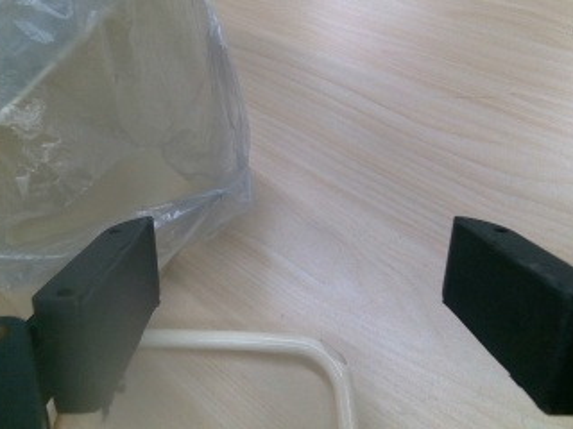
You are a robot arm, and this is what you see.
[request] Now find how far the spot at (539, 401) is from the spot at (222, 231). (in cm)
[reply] 19cm
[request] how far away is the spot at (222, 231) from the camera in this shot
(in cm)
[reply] 25cm
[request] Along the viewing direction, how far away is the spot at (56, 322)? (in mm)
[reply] 63mm
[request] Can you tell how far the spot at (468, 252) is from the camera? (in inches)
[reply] 4in
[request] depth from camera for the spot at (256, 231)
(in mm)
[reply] 243mm
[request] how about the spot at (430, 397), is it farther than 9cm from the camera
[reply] yes
